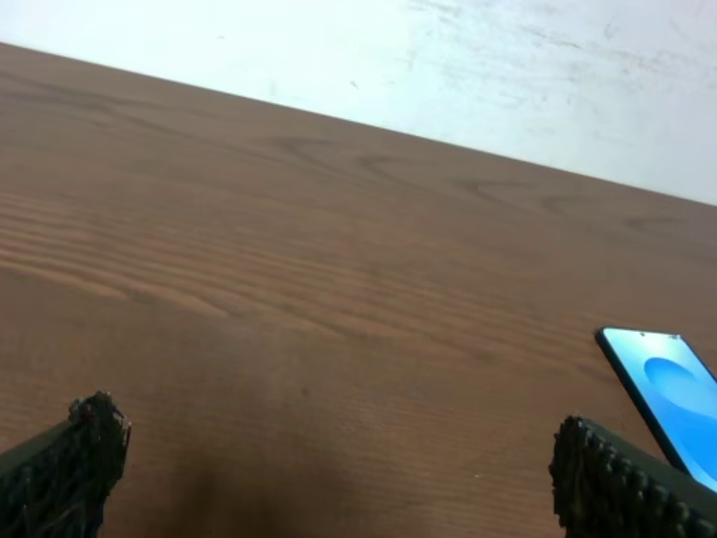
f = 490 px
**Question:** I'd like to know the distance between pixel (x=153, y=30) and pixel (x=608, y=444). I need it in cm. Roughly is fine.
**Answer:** 59cm or so.

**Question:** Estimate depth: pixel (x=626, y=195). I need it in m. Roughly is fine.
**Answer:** Roughly 0.61m from the viewpoint.

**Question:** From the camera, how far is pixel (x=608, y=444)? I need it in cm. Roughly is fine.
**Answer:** About 8cm.

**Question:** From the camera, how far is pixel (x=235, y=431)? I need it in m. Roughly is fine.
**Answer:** Approximately 0.24m.

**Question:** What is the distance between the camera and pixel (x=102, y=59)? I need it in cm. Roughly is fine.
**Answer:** Maybe 54cm.

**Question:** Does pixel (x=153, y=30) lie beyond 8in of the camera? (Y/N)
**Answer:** Y

